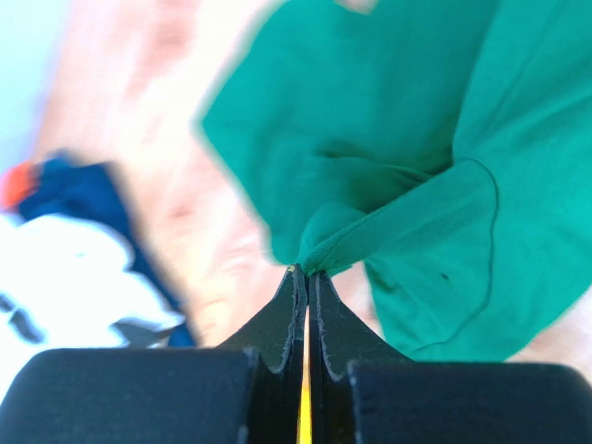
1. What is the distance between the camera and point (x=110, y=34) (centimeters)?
41.0
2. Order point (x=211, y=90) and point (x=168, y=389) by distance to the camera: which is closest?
point (x=168, y=389)
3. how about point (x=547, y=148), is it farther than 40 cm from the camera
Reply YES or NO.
NO
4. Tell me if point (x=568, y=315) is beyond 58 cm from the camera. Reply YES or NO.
NO
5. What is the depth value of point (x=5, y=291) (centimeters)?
40.4
